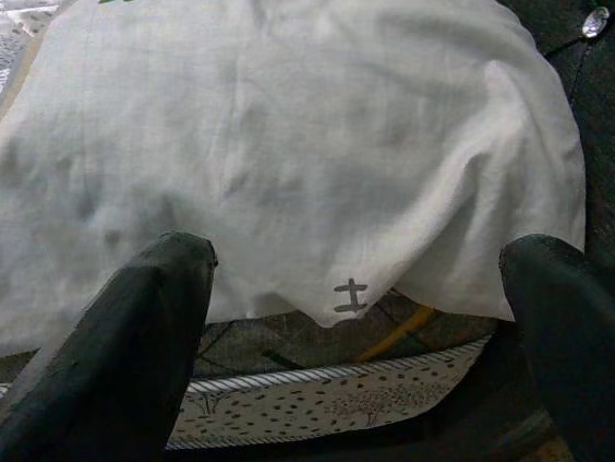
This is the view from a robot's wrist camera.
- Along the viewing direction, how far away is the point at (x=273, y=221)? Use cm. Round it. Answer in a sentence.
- From where the picture was taken, the point at (x=273, y=221) is about 23 centimeters away.
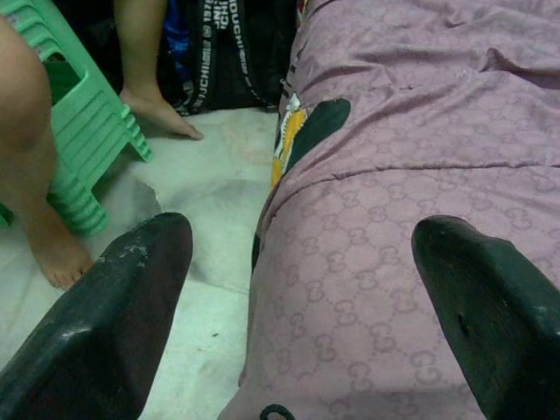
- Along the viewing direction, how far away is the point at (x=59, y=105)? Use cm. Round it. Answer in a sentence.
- From where the picture was taken, the point at (x=59, y=105) is about 74 centimeters away.
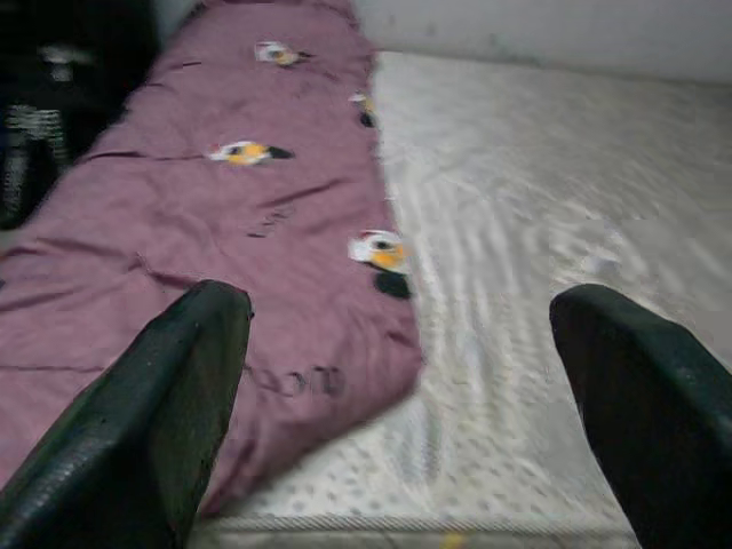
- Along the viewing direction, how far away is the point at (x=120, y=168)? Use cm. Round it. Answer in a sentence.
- From where the picture was taken, the point at (x=120, y=168) is about 73 centimeters away.
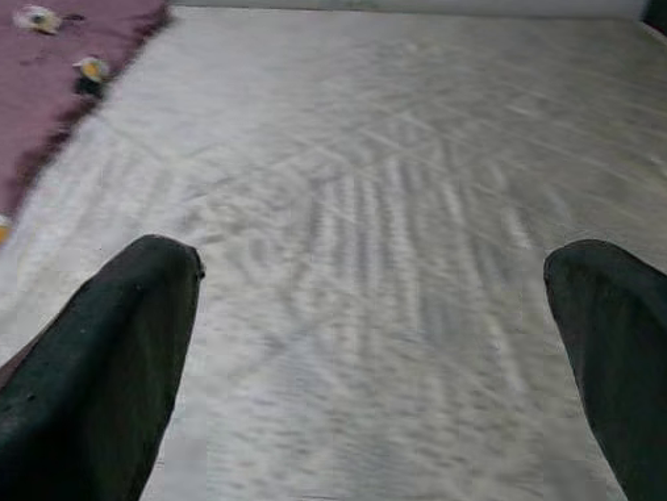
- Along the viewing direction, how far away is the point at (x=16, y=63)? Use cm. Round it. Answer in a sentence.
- From where the picture was taken, the point at (x=16, y=63) is about 99 centimeters away.
